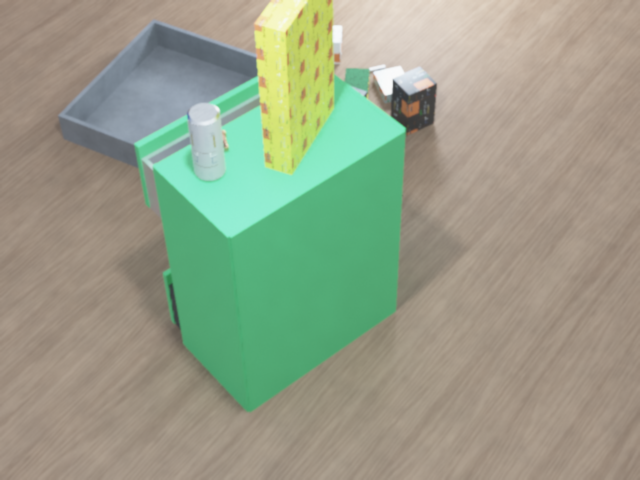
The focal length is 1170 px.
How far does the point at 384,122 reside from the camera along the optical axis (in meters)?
2.038

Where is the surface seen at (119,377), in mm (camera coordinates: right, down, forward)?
(-397, 272, 2309)

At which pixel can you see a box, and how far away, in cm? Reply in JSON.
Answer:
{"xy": [294, 77], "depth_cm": 182.5}

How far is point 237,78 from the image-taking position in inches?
113.84

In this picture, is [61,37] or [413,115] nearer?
[413,115]

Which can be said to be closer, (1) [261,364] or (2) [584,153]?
(1) [261,364]

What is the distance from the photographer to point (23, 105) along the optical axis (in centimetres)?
284.3

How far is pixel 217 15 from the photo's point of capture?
10.048 feet

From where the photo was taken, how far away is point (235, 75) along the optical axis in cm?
289.9

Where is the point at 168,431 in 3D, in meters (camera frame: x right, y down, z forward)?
(-0.289, 0.365, 2.225)

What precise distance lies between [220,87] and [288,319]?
918 millimetres

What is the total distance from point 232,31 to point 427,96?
0.611m

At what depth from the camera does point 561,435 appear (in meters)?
2.205

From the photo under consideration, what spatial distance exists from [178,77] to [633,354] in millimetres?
1295

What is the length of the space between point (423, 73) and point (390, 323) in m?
0.647

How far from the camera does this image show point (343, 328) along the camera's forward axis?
2299mm

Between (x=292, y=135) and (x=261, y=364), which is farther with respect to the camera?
(x=261, y=364)

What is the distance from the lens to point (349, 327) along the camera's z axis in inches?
91.08
